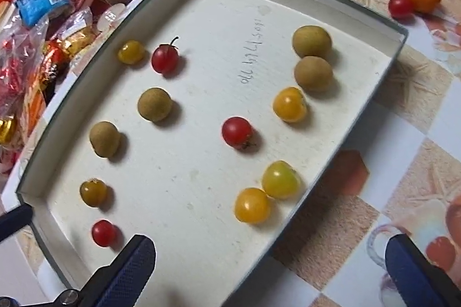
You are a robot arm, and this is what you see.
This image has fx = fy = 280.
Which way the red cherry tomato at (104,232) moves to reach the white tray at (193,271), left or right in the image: right.
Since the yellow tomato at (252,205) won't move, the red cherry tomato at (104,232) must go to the right in the image to meet it.
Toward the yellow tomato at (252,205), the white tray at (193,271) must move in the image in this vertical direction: up.
